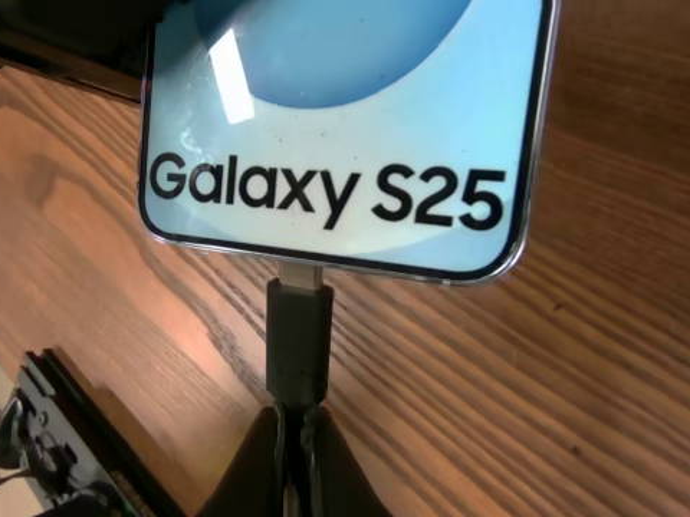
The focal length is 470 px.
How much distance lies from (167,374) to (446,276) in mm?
247

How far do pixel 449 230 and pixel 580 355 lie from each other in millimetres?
134

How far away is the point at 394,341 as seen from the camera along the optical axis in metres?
0.211

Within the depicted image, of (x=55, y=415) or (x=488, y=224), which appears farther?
(x=55, y=415)

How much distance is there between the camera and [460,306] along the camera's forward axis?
199 millimetres

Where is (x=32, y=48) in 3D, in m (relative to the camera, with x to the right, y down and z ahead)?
(-0.062, -0.042, 0.085)

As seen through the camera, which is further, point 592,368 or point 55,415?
point 55,415

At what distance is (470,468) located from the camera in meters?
0.196

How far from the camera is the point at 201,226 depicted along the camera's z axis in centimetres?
8.5

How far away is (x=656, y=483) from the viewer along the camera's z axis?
0.554 feet

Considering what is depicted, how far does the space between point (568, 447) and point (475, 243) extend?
14.6 centimetres

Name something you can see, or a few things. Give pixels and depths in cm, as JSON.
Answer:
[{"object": "thin black charger plug", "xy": [301, 342], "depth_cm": 8.7}, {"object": "flat cyan phone", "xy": [344, 131], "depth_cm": 7.6}]

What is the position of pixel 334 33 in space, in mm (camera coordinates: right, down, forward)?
(-2, -37, 76)

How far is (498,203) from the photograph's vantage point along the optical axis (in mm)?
70

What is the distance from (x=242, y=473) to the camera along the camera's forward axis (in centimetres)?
6.4

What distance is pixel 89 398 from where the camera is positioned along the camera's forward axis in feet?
1.009
